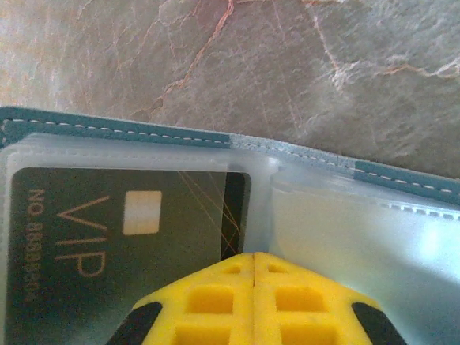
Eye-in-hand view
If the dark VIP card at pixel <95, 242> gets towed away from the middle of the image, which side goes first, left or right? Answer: left
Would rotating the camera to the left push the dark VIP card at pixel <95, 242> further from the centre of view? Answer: no
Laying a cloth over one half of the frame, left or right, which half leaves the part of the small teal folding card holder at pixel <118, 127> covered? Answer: left
